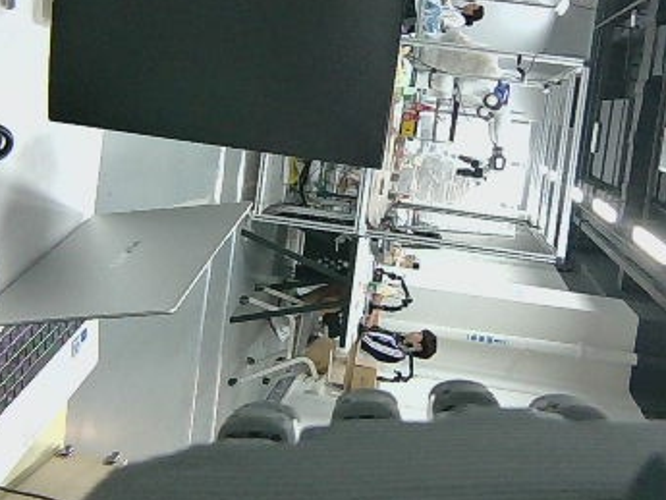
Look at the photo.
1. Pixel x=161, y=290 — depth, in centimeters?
88.2 centimeters.
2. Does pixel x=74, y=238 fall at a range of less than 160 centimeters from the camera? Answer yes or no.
Yes.
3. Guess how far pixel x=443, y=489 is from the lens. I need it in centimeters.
9.9 centimeters.
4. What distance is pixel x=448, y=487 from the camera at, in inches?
3.9 inches.
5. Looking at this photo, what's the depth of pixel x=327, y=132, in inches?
31.7 inches.
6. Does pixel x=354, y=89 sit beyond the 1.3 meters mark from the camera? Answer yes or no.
No.
